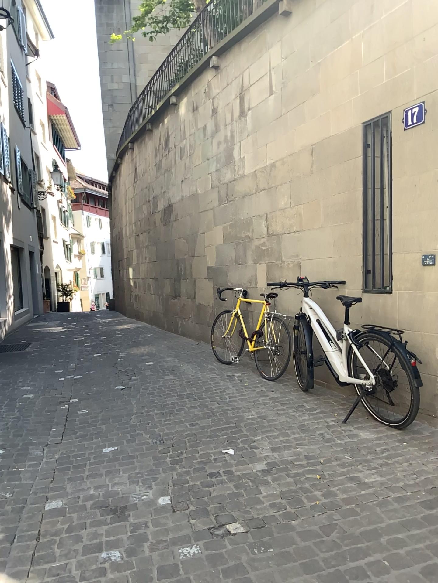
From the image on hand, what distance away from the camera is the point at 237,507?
2.55m

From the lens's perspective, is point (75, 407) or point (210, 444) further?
point (75, 407)

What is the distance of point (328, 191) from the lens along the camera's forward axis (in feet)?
14.9

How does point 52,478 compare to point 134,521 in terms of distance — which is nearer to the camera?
point 134,521

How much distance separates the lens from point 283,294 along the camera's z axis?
195 inches

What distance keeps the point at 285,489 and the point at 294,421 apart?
1118mm

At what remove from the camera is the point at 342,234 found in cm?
440

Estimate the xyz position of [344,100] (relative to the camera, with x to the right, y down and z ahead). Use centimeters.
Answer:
(109, -166, 427)

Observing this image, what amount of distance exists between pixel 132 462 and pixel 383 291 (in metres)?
2.33

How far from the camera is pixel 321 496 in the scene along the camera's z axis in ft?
8.48

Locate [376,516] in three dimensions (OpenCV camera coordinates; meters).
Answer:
(0.75, 1.10, 2.35)

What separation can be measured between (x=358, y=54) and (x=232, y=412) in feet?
10.5

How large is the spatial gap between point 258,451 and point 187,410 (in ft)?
3.82

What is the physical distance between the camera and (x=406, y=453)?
3041mm

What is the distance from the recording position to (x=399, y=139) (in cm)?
372

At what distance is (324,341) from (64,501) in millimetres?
2364

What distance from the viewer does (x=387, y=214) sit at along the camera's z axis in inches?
154

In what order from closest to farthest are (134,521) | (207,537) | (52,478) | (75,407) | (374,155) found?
(207,537) → (134,521) → (52,478) → (374,155) → (75,407)

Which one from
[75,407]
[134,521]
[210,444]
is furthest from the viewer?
[75,407]

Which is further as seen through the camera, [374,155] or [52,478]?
[374,155]

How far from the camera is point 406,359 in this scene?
3373 millimetres

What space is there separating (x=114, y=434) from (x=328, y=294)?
89.5 inches

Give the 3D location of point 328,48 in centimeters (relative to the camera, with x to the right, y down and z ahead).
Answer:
(101, -224, 452)
